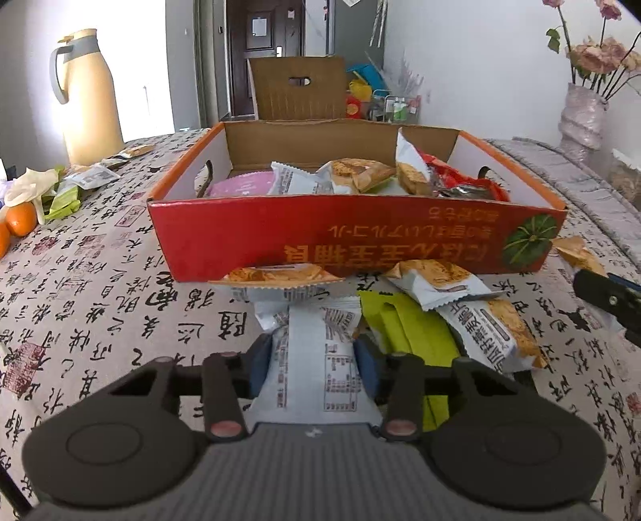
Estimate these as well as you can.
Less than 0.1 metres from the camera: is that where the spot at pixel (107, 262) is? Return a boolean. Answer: false
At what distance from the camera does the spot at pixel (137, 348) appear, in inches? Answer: 6.3 inches or so.
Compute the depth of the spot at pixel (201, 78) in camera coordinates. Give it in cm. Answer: Maybe 282.1 centimetres.
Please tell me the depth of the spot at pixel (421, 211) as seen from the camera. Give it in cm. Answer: Maybe 17.5 centimetres.
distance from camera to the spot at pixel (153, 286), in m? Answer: Looks like 0.204 metres.
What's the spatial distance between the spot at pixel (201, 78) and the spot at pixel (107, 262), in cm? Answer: About 360.7 centimetres apart.
